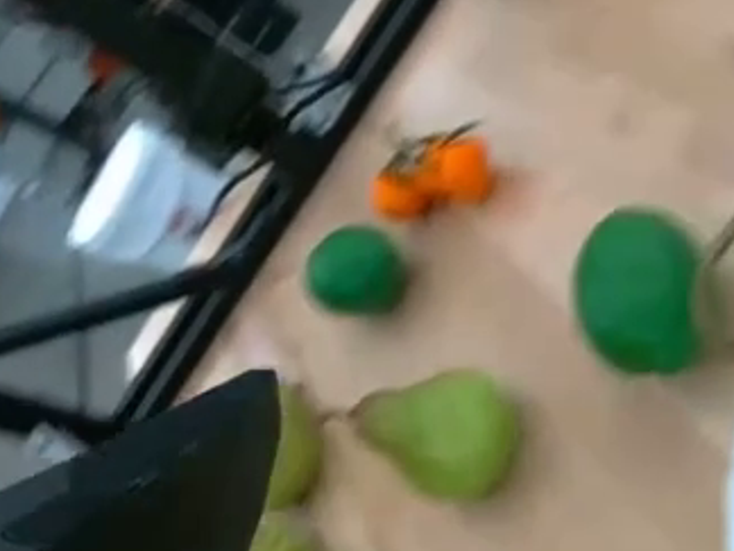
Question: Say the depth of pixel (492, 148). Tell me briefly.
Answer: The range from the camera to pixel (492, 148) is 0.541 m.

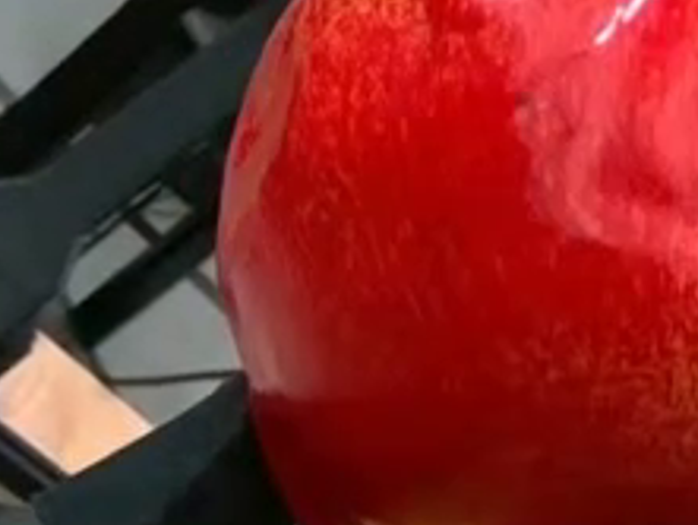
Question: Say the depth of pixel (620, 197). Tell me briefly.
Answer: The range from the camera to pixel (620, 197) is 0.070 m.

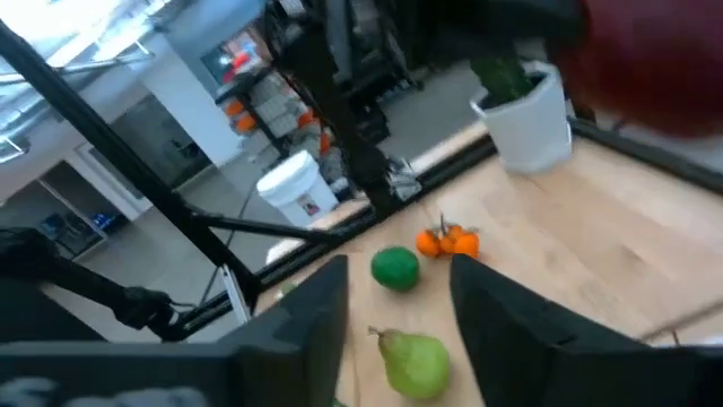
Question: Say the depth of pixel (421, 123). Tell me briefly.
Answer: The range from the camera to pixel (421, 123) is 3.460 m.

